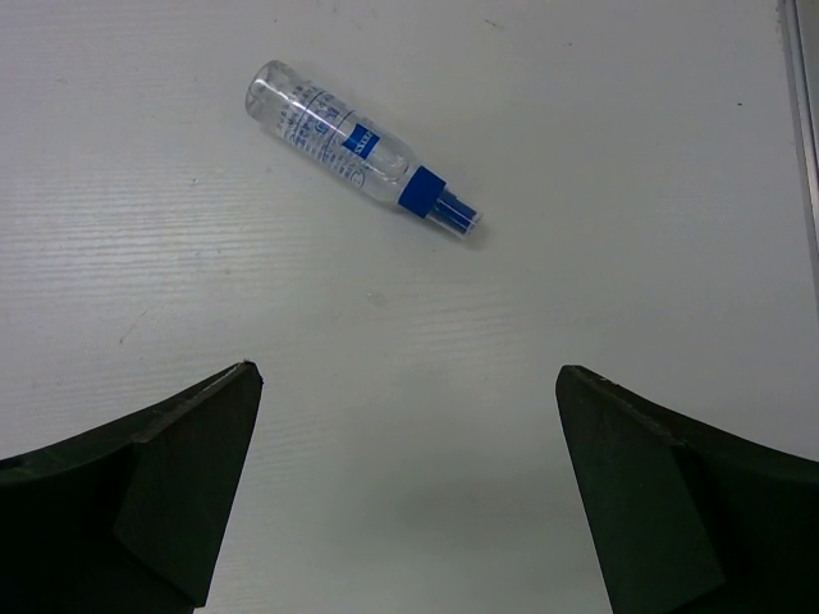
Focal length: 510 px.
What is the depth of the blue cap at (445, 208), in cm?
25.5
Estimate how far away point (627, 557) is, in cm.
10.0
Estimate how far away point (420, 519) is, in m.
0.26
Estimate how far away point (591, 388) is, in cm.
12.0
